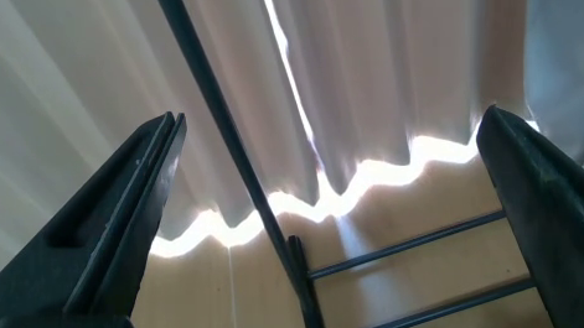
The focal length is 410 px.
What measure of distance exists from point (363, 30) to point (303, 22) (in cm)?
12.4

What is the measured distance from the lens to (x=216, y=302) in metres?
0.94

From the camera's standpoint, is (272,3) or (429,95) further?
(429,95)

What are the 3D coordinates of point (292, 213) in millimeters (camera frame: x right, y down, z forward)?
(-3, 126, 1045)

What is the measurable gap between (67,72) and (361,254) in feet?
2.30

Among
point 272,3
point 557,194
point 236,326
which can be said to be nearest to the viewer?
point 557,194

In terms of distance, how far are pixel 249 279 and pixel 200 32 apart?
0.56m

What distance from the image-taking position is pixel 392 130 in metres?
0.94

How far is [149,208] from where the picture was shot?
143 millimetres

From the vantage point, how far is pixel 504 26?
805 millimetres

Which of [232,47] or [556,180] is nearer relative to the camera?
[556,180]

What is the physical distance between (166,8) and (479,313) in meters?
0.77

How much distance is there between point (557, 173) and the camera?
129 millimetres

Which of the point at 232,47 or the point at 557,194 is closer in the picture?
the point at 557,194

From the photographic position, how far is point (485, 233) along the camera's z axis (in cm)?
88.9

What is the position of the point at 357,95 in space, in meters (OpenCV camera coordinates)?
(0.141, -0.150, 0.877)

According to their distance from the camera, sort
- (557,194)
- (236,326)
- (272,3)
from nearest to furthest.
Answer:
(557,194)
(272,3)
(236,326)

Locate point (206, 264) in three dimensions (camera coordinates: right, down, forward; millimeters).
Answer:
(-213, 246, 1012)

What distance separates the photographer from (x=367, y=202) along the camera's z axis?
3.332ft

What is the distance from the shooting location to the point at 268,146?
3.030 feet

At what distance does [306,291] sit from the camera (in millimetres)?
801

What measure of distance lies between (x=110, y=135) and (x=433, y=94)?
0.70m

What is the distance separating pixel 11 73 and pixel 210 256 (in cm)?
58.0
